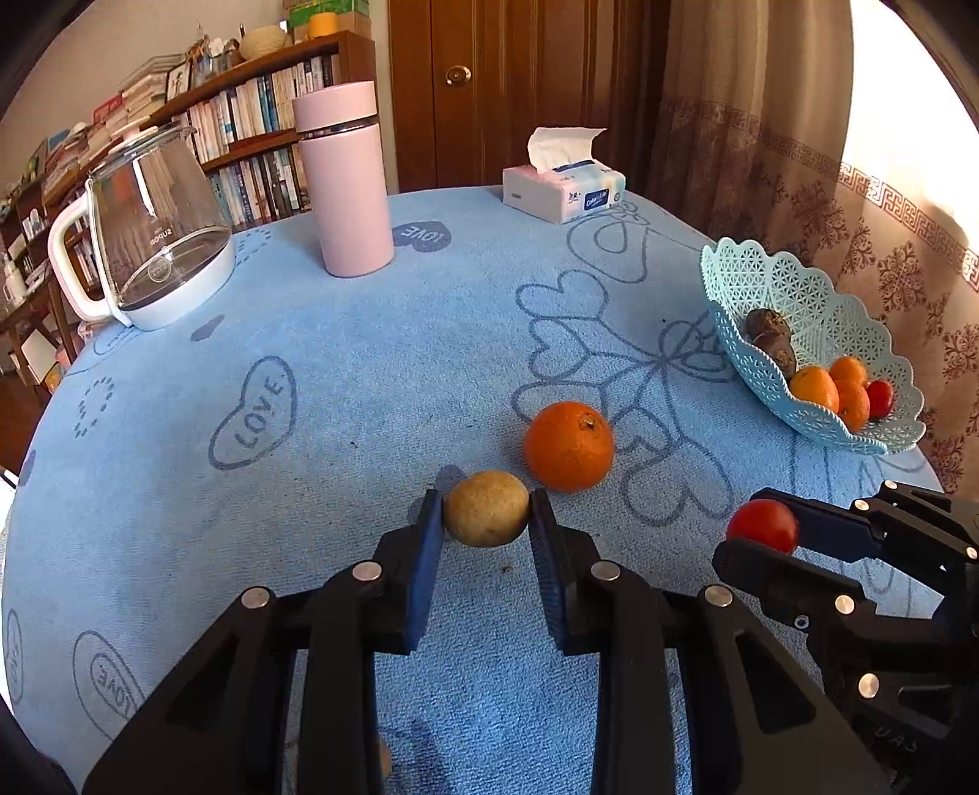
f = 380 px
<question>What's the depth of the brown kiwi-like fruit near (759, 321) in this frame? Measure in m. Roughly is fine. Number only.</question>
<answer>0.23</answer>
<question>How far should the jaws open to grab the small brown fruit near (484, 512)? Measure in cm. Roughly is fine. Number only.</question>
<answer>3</answer>
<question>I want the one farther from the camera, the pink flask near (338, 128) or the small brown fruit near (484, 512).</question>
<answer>pink flask</answer>
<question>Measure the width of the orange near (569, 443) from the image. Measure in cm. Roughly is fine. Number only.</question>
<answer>4</answer>
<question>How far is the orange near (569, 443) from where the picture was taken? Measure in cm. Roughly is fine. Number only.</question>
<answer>15</answer>
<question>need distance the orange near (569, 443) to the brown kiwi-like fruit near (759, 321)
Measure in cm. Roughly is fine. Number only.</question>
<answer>21</answer>
